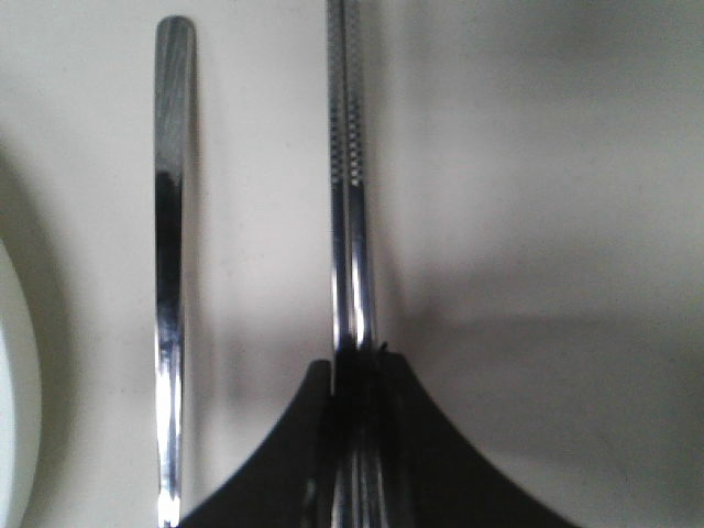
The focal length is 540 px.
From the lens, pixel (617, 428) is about 12.6 cm away.
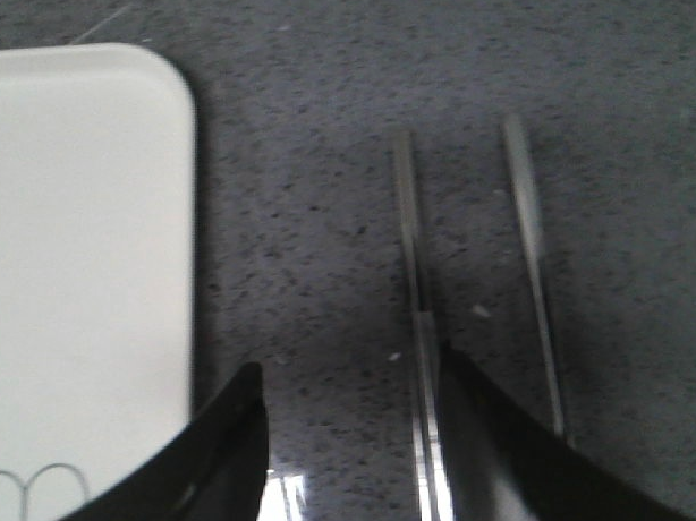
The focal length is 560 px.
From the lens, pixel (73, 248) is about 21.9 cm away.
